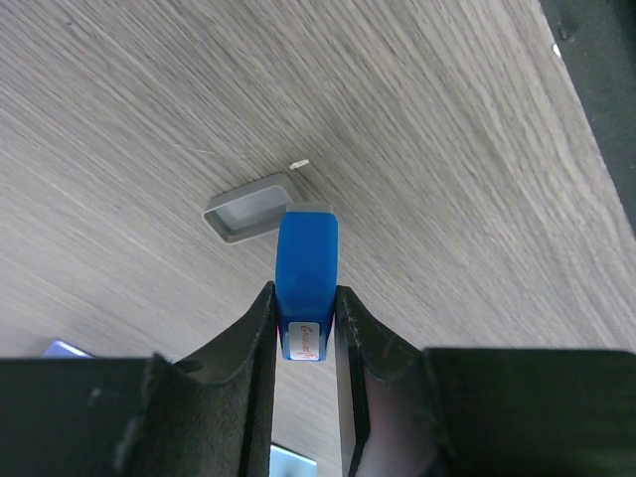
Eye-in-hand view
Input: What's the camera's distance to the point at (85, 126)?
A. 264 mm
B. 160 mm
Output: B. 160 mm
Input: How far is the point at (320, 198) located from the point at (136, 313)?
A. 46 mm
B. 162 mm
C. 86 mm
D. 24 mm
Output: B. 162 mm
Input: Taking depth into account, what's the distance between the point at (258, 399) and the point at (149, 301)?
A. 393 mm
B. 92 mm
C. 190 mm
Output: C. 190 mm
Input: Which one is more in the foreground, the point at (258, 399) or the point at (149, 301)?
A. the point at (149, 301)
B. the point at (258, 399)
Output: B. the point at (258, 399)
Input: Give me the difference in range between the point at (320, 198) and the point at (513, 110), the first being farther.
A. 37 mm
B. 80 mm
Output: A. 37 mm
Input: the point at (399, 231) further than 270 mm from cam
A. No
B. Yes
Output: A. No
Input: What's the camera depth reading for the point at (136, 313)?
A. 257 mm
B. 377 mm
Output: A. 257 mm
